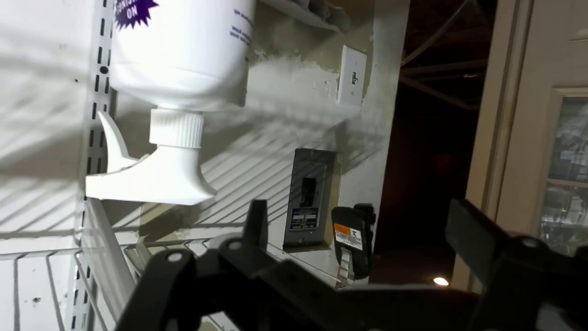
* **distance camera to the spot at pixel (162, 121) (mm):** 197
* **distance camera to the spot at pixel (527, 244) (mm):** 115
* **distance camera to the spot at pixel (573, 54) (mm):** 1134
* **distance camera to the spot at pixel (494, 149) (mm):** 1326
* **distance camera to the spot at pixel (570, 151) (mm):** 1184
